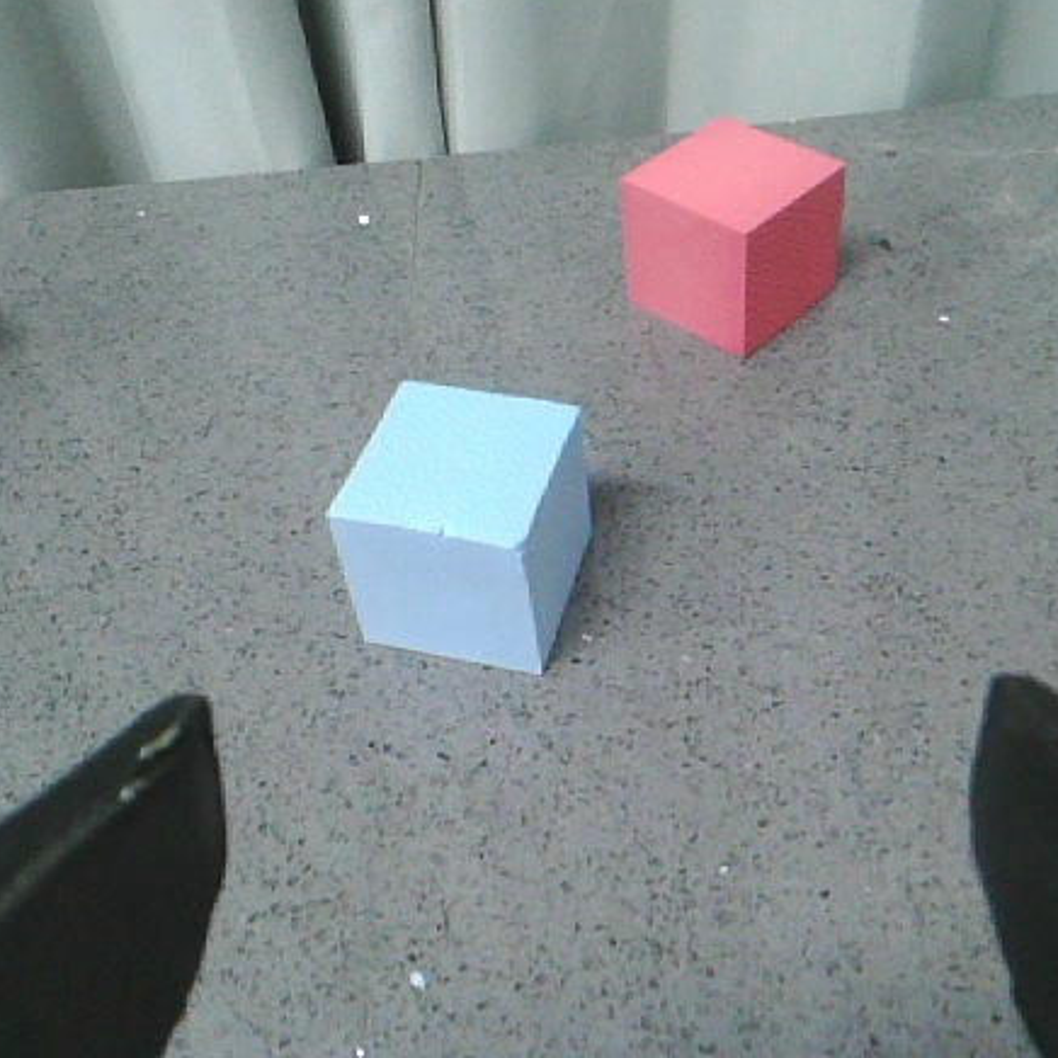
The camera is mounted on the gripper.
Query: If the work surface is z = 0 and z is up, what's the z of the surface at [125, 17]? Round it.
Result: It's 3 inches up.
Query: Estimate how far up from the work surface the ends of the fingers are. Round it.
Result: The drop is 8 inches.
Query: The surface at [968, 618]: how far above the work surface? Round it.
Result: Its height is 0 inches.
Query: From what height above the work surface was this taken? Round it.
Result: It's 12 inches up.
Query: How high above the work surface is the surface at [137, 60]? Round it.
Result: Its height is 2 inches.
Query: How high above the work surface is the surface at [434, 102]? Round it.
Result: It's 1 inch up.
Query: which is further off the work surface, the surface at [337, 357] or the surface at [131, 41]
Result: It's the surface at [131, 41].
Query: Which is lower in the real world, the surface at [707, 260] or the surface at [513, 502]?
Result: The surface at [707, 260] is lower.
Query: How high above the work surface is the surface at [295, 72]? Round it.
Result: Its height is 2 inches.
